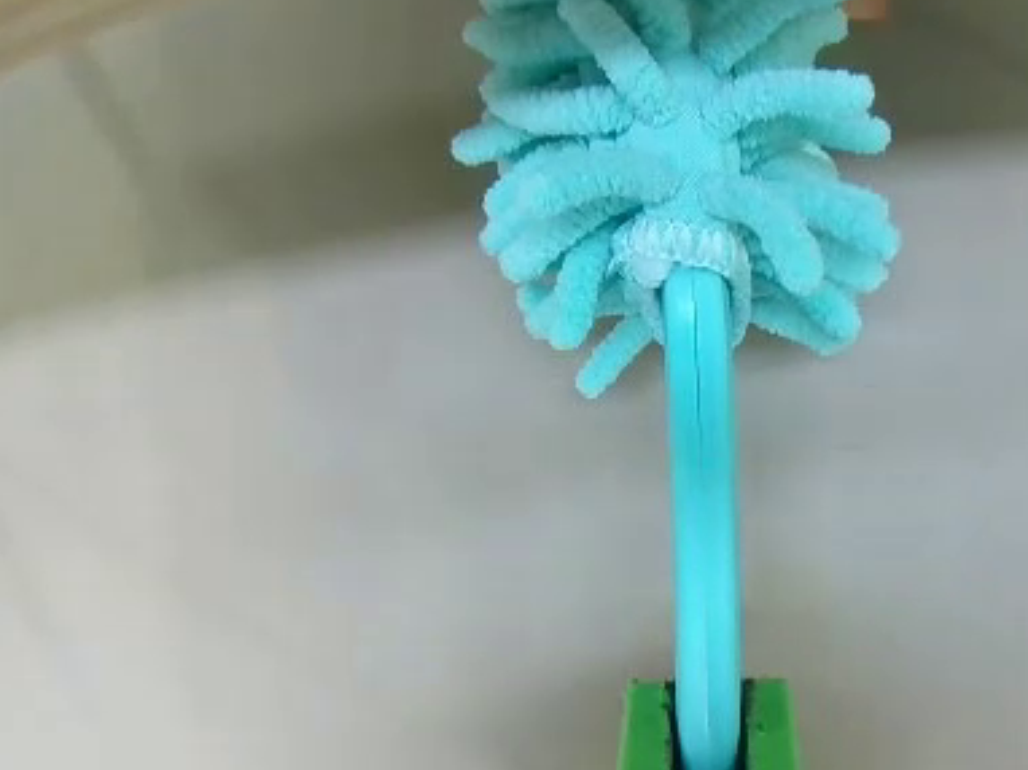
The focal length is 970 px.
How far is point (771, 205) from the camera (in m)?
0.134
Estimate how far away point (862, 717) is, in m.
0.226
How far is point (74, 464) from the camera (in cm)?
24.5
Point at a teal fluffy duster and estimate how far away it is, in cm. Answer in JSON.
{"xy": [663, 122], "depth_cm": 13.4}
